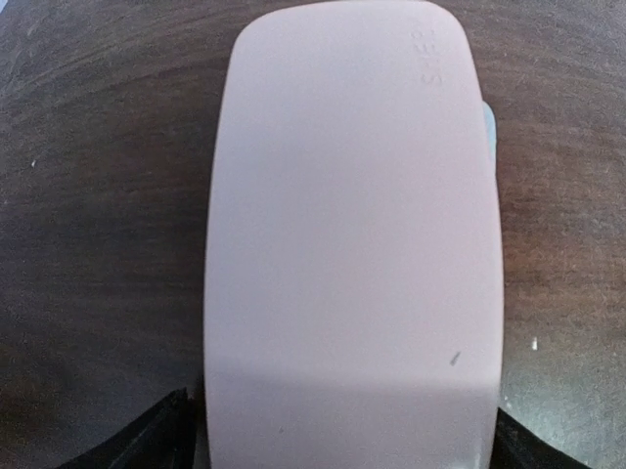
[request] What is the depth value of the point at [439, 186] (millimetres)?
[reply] 68 mm.
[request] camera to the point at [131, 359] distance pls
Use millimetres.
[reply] 102 mm.
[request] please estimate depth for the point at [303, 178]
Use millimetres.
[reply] 72 mm.
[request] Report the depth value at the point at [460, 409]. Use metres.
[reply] 0.060 m.
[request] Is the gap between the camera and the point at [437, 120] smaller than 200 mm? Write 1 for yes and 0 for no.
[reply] 1
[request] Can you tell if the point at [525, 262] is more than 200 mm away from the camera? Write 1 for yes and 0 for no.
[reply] 0
